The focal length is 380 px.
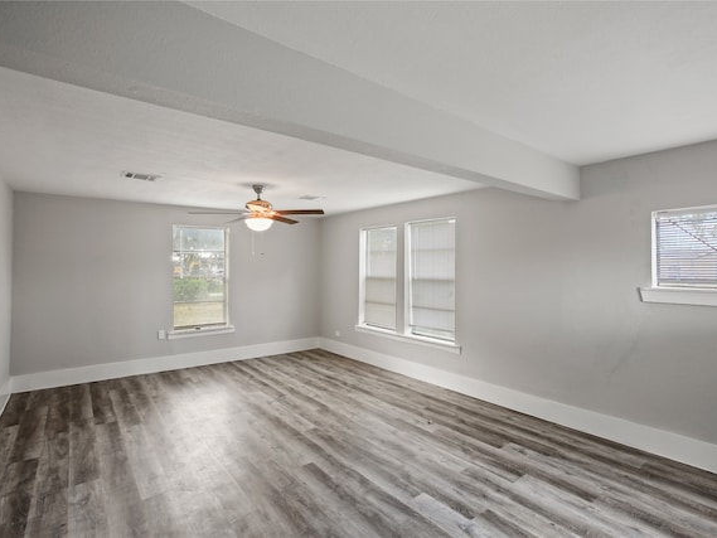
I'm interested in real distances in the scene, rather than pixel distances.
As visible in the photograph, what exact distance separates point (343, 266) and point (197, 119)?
180 inches

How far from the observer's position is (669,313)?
3.26 metres

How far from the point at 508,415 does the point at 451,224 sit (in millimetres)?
2396

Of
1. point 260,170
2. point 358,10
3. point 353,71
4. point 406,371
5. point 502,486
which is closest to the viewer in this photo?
point 358,10

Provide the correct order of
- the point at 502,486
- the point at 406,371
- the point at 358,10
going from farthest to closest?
the point at 406,371
the point at 502,486
the point at 358,10

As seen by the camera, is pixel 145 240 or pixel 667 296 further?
pixel 145 240

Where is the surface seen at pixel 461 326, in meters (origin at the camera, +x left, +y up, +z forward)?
(-1.31, -0.74, 4.91)

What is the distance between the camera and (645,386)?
340 centimetres

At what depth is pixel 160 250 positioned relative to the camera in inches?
227

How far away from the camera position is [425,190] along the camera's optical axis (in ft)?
15.8

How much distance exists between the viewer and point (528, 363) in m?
4.24

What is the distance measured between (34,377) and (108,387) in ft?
3.00

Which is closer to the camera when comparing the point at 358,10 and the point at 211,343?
the point at 358,10

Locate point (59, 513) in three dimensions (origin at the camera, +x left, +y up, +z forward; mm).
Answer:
(1919, -1568, 2400)

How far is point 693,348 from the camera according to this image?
3.15 meters

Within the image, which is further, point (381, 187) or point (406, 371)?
point (406, 371)

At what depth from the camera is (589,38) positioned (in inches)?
66.8

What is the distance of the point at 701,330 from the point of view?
312 centimetres

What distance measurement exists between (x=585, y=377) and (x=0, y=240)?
20.2ft

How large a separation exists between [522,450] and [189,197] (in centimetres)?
485

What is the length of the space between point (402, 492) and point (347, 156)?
8.69 feet

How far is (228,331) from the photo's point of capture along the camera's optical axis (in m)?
6.36

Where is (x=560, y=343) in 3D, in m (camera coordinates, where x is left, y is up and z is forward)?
(-2.05, -0.76, 3.97)
